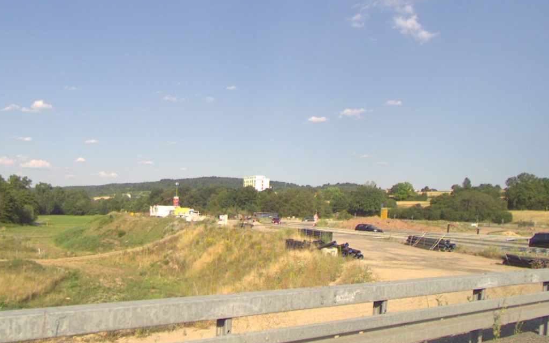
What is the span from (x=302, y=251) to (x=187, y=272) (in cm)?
3048

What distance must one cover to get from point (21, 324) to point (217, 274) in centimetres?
2851

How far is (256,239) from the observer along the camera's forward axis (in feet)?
201

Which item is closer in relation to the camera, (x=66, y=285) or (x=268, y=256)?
(x=268, y=256)

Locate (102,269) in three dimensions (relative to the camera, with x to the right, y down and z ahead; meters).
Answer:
(-23.56, 12.82, 69.73)

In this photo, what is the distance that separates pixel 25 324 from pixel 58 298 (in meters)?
17.8

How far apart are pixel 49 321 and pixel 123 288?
2804 cm

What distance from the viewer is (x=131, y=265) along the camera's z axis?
7436 cm

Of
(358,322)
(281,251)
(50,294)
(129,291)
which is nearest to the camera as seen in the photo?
(358,322)

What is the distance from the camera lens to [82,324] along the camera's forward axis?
1284 inches

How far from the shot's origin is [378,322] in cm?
1183

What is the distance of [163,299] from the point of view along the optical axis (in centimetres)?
4832

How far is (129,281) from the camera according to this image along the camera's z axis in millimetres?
60606

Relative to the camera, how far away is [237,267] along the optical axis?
5250 cm

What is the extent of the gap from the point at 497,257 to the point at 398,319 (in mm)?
38562

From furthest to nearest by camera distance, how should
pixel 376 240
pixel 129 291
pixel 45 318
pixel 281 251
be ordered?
1. pixel 376 240
2. pixel 129 291
3. pixel 281 251
4. pixel 45 318

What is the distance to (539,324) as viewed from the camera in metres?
8.81

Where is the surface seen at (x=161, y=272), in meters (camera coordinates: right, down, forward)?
(-14.57, 12.53, 66.75)

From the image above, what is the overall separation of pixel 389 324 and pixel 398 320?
0.65m

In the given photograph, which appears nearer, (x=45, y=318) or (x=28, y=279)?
(x=45, y=318)

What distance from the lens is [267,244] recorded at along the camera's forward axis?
56.2 meters

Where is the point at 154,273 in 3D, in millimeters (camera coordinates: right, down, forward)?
(-15463, 12791, 66898)

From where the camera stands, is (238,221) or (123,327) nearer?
(123,327)
